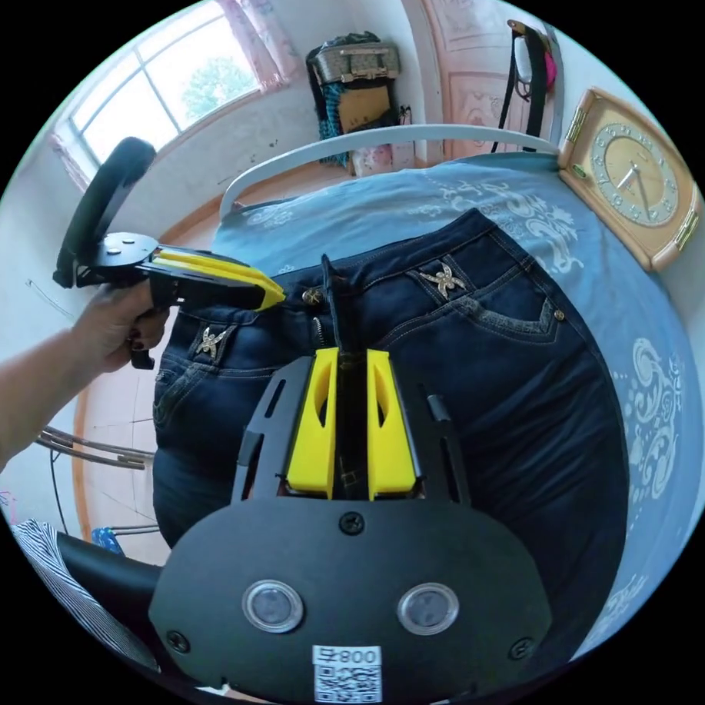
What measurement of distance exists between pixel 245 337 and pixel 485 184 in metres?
0.536

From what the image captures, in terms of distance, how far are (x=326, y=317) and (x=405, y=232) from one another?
0.629ft

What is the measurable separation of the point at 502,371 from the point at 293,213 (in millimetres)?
444

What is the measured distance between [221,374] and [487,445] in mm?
289

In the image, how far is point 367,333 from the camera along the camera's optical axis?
0.711ft

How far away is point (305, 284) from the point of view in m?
0.262

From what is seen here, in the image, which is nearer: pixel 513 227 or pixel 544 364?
pixel 544 364

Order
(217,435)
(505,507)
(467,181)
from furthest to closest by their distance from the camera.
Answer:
(467,181), (217,435), (505,507)

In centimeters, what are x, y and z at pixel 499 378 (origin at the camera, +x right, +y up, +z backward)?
(14.1, -2.4, -17.7)

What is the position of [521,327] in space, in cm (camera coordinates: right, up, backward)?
(18.3, 2.8, -19.0)

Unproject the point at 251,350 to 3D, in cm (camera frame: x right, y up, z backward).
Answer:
(-11.6, 0.2, -23.2)

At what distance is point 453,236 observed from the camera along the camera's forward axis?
0.801 feet

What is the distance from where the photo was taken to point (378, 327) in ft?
0.712

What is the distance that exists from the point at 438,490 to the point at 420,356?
0.504 ft

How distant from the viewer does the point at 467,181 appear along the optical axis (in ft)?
1.088

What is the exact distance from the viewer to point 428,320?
211 mm

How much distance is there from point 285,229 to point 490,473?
1.528 ft

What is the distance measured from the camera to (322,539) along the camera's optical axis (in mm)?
40

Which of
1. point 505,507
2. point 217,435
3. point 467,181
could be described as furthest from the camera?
point 467,181

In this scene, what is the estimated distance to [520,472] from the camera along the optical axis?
0.468 ft

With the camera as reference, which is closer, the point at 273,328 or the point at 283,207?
the point at 273,328

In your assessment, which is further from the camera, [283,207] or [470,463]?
[283,207]

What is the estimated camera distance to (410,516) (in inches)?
1.78
